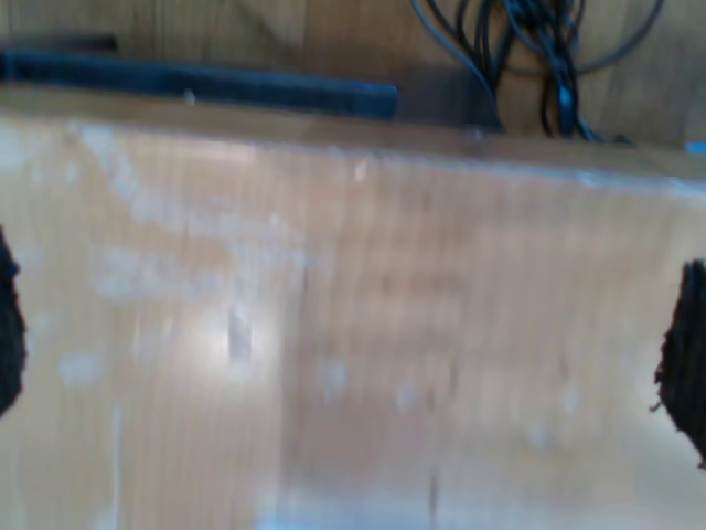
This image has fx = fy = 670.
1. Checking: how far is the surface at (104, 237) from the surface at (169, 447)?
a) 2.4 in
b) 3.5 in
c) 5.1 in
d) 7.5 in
a) 2.4 in
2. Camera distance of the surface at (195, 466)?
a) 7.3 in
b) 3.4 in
a) 7.3 in
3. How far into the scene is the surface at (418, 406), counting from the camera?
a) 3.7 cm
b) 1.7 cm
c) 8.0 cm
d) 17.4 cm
d) 17.4 cm
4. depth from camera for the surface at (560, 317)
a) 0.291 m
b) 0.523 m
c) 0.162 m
c) 0.162 m
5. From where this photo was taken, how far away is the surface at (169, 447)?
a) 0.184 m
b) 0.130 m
a) 0.184 m
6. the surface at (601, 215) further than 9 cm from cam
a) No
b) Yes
b) Yes
